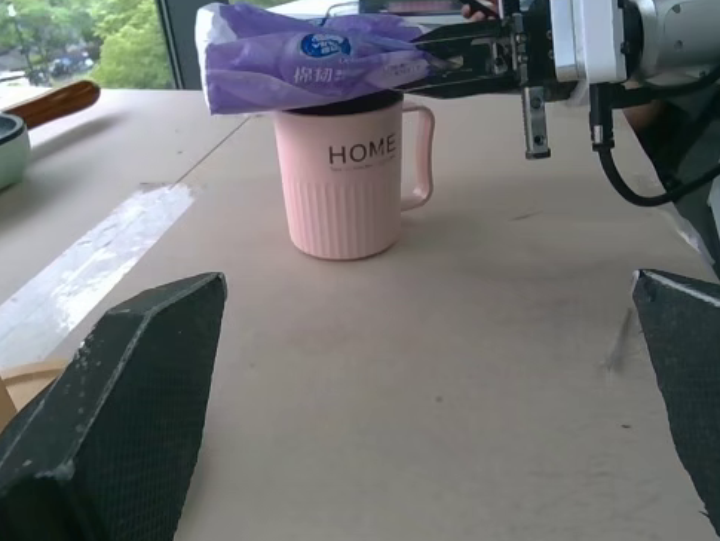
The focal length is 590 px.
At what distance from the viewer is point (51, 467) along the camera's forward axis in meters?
0.06

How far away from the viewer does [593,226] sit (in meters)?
0.40

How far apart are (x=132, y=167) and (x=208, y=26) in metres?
0.27

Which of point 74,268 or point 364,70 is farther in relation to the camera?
point 74,268

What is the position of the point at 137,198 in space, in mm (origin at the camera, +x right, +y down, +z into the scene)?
(-181, -59, 482)

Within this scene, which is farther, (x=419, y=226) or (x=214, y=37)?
(x=419, y=226)

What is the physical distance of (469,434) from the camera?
25.6cm

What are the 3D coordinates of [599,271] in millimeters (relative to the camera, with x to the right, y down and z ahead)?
(147, 0, 355)

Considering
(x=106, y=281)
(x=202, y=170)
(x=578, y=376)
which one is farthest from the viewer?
(x=202, y=170)

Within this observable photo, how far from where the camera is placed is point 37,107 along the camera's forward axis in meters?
0.60

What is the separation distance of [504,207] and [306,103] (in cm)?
19.0

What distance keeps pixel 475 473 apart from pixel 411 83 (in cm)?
19.4

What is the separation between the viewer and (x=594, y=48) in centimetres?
27.8

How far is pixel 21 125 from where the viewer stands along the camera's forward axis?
0.50m

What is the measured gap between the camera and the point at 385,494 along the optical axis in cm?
23.3

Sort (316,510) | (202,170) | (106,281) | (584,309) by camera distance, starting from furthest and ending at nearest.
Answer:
1. (202,170)
2. (106,281)
3. (584,309)
4. (316,510)

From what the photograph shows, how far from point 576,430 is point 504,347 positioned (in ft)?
0.20

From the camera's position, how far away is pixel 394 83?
0.30 metres

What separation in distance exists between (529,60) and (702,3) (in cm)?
9.4

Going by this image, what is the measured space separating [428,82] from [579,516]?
21.8 centimetres

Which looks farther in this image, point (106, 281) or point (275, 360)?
point (106, 281)

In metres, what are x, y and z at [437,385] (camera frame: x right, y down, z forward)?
(0.037, 0.055, 0.282)

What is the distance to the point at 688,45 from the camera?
0.983 ft
